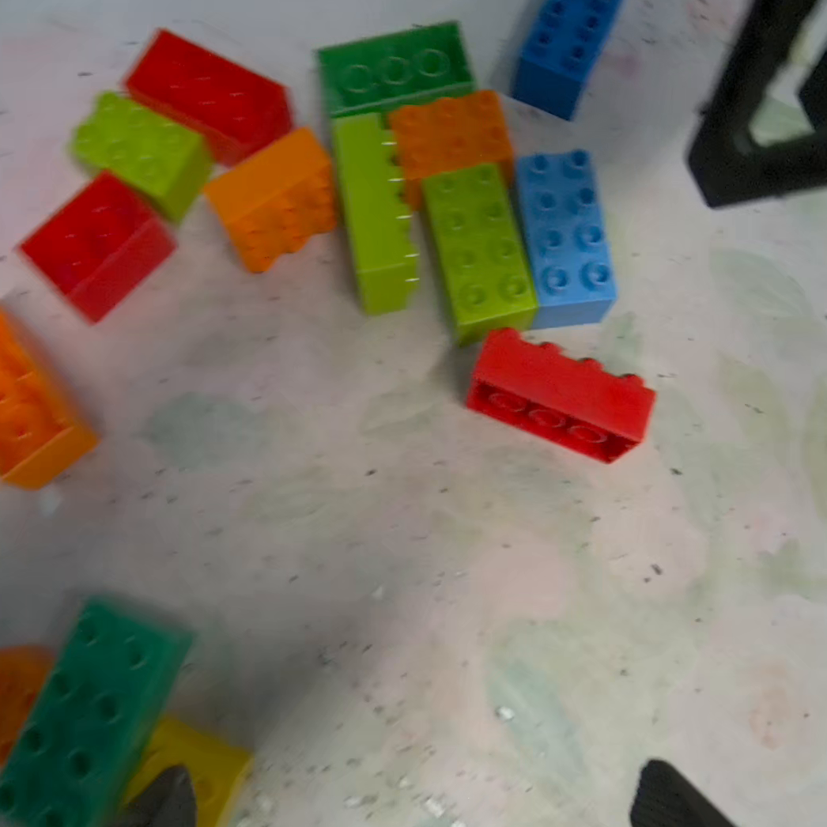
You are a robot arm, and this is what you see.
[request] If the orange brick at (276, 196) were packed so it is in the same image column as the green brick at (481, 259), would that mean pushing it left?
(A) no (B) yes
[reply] A
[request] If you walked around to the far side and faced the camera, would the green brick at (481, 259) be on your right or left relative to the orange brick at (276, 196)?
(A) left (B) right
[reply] A
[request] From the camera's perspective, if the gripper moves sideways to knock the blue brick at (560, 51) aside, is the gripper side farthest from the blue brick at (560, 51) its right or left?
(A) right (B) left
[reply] B
